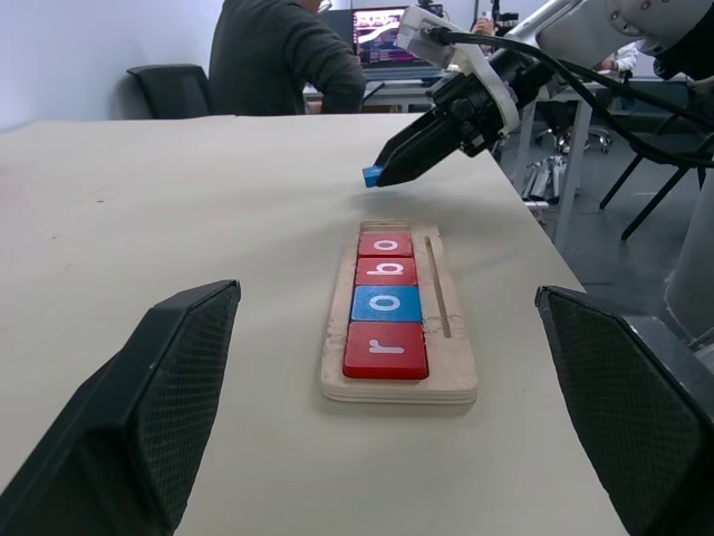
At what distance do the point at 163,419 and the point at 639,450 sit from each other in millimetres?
71

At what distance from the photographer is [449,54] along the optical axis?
28.6 centimetres

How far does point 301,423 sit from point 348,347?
34 millimetres

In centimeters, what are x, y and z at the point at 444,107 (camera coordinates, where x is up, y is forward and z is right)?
(11.4, 30.2, 6.1)

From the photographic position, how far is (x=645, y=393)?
0.064 metres

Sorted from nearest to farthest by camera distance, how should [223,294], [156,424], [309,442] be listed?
[156,424]
[223,294]
[309,442]

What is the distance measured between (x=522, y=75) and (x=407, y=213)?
0.392 feet

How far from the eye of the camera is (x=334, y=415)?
0.516 ft

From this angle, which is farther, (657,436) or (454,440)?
(454,440)

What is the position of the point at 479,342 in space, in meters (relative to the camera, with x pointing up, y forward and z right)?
(-0.030, 0.189, 0.053)

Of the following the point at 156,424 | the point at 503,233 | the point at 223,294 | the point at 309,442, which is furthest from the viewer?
the point at 503,233

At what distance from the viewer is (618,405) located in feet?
0.230

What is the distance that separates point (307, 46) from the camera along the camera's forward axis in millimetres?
944

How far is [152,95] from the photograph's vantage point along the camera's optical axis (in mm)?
1083

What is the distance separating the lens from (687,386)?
59mm

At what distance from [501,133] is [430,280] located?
5.48 inches

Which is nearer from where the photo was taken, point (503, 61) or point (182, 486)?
point (182, 486)

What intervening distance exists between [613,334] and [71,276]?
0.954 ft

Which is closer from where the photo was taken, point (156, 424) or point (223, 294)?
point (156, 424)

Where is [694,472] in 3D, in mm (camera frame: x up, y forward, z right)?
(-26, 56, 44)

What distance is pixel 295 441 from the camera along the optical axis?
0.476 feet

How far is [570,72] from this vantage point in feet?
0.885

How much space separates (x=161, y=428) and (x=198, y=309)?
0.84 inches
